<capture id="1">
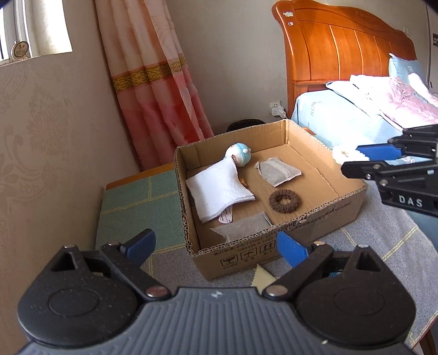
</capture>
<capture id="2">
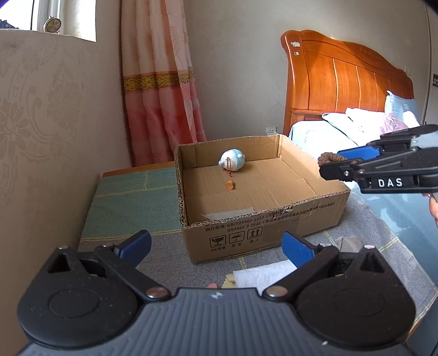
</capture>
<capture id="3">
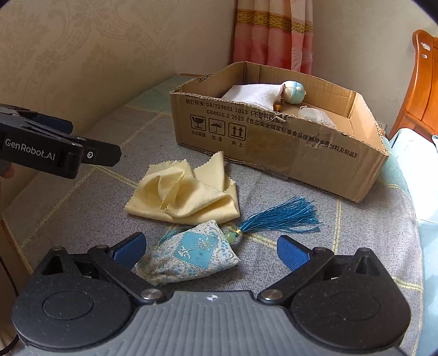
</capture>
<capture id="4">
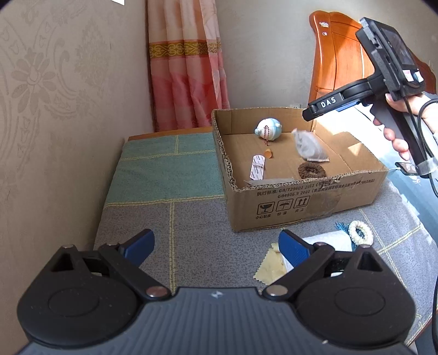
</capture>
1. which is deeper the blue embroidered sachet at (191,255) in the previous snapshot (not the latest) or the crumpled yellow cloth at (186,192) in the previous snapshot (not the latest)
The crumpled yellow cloth
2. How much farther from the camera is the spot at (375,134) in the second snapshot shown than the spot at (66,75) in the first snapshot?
48.5cm
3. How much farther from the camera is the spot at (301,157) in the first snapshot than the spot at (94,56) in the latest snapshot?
12.8cm
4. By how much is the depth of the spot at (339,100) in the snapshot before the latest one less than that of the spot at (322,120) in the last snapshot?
7.6cm
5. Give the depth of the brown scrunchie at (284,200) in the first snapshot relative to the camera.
Approx. 31.1cm
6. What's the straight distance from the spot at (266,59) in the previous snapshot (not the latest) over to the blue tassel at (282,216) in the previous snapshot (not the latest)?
Approx. 75.8cm
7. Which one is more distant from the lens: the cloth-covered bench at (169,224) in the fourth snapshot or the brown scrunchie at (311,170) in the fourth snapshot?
The brown scrunchie
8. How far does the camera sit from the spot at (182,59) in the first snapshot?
Approx. 77.5cm
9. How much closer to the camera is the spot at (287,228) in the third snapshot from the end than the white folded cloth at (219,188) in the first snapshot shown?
6.6cm
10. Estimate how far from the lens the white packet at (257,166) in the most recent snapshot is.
Approx. 32.6cm
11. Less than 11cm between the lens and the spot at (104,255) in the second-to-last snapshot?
Yep
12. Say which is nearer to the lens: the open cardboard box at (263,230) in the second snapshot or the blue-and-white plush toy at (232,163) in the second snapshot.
The open cardboard box
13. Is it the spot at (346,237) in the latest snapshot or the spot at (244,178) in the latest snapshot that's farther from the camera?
The spot at (244,178) in the latest snapshot
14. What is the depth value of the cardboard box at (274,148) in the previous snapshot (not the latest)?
Approx. 20.5cm
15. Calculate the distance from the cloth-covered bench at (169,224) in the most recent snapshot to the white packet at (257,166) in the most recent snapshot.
Approx. 16.4cm
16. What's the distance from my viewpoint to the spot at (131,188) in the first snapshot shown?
Approx. 42.9cm
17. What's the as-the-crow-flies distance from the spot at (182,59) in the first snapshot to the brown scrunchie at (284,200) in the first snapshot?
Approx. 78.2cm
